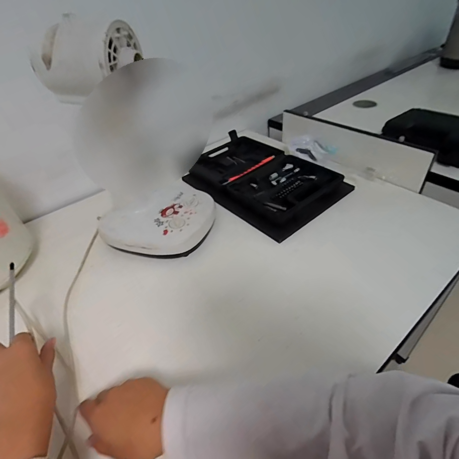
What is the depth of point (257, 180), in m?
0.666
